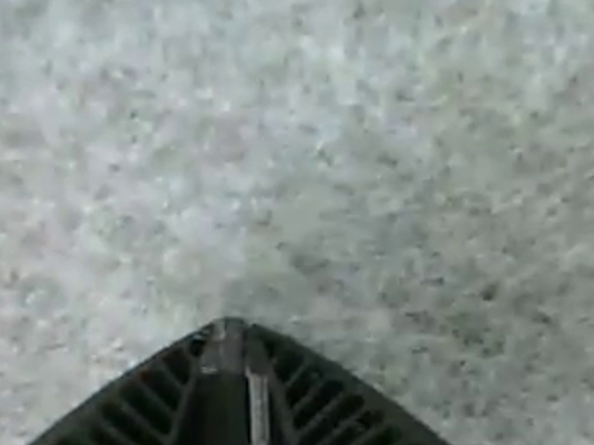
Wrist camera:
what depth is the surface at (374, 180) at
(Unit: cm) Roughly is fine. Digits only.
11
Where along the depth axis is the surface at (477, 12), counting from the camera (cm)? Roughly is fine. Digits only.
11
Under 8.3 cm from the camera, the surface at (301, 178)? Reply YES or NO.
NO
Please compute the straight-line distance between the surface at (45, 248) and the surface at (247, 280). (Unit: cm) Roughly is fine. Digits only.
3
